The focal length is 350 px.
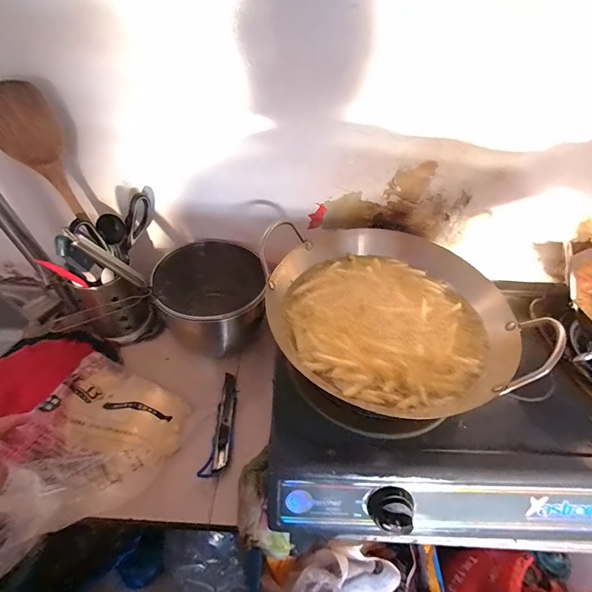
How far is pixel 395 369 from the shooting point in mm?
415

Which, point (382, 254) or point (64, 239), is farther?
point (382, 254)

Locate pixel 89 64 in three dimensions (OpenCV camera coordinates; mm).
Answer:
(-281, -315, 470)

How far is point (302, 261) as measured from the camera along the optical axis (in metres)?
0.524

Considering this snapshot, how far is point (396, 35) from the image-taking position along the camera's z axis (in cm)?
40.9

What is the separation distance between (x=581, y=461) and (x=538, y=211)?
1.203ft

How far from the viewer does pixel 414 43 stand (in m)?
0.417

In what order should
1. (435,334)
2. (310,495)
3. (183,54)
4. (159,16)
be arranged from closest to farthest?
1. (310,495)
2. (435,334)
3. (159,16)
4. (183,54)

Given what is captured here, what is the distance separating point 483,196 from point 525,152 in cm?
7.8

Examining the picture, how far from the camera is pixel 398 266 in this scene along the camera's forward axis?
1.786 feet

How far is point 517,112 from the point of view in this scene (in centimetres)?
45.8

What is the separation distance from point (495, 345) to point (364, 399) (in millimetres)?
193

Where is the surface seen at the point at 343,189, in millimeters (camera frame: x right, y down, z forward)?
(74, -165, 534)

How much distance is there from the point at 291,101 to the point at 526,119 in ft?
1.027

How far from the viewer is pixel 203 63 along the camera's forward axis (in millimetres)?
650

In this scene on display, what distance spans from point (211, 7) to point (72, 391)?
654 mm

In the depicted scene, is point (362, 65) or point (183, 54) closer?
point (362, 65)

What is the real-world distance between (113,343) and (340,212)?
1.500 ft

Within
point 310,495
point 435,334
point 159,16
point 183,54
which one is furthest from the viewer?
point 183,54

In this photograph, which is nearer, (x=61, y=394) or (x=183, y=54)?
(x=61, y=394)

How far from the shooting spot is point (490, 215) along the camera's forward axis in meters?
0.566

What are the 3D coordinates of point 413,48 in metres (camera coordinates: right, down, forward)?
(0.143, -0.301, 0.422)

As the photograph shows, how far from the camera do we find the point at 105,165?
0.599 metres
